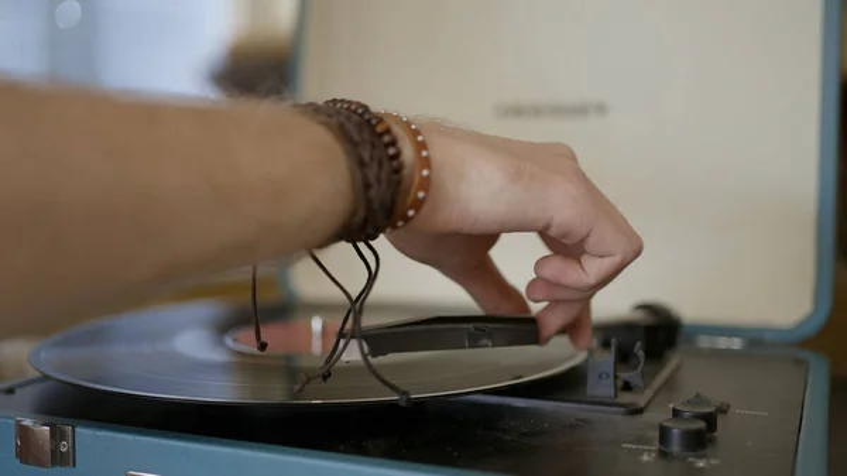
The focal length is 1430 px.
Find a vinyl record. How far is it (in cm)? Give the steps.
Pixel: (273, 377)
Endpoints: (35, 352), (573, 365)
Apparent size = √((573 - 35)² + (365 - 352)²) = 538 px
True size ≈ 30.2 cm
Depth = focal length · true size / apparent size = 1430 · 30.2 / 538 = 80.3 cm
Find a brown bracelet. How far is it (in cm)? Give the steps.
Pixel: (364, 164)
Endpoints: (347, 100), (381, 232)
Apparent size = √((381 - 347)² + (232 - 100)²) = 136 px
True size ≈ 6.3 cm
Depth = focal length · true size / apparent size = 1430 · 6.3 / 136 = 66.2 cm
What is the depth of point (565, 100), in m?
1.081
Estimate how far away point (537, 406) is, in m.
0.752
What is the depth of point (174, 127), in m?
0.600
